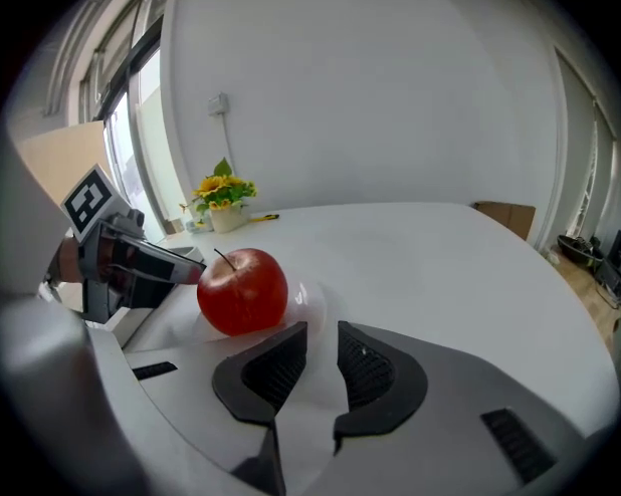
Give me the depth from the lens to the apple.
4.3 inches
